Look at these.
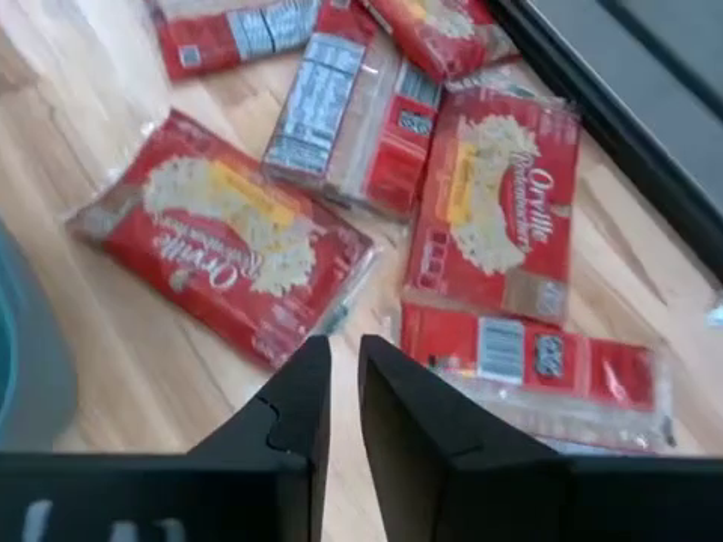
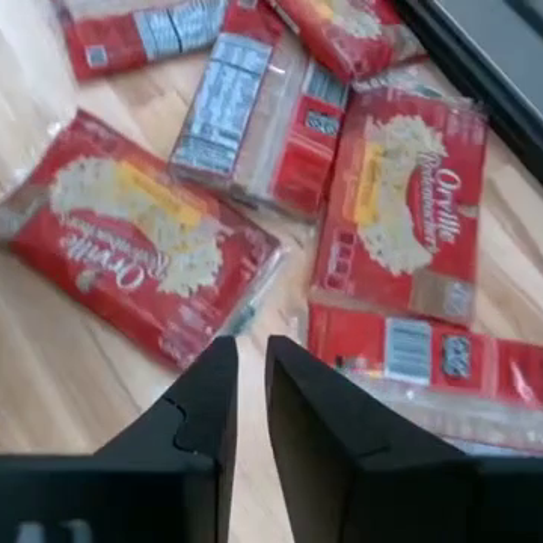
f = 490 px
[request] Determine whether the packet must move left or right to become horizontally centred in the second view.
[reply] right
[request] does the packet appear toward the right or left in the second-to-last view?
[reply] left
